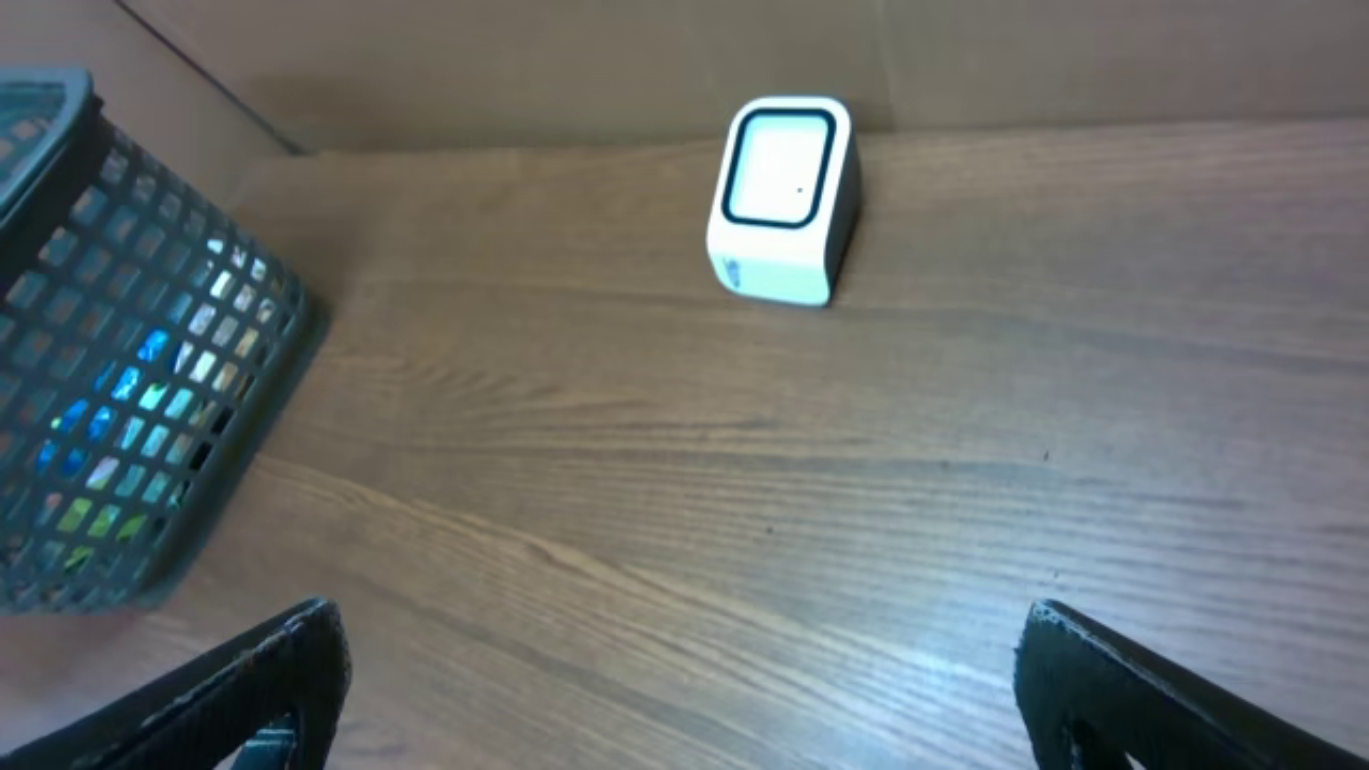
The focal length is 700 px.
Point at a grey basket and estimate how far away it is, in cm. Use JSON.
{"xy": [159, 319], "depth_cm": 56.9}
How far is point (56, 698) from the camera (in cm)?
64.9
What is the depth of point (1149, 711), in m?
0.068
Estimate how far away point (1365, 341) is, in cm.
36.7
